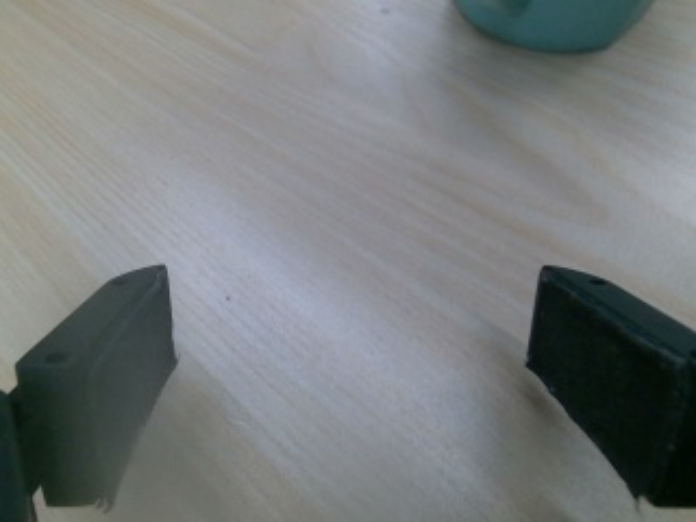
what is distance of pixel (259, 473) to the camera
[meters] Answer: That's 0.100m.
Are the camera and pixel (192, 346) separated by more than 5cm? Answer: Yes.
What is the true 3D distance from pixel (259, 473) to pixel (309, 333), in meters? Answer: Approximately 0.033m.
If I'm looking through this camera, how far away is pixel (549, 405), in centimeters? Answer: 11.0cm, roughly.
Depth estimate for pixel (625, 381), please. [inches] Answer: It's roughly 2.9in from the lens.
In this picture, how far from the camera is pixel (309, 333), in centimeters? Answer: Pixel (309, 333) sits about 11.6cm away.
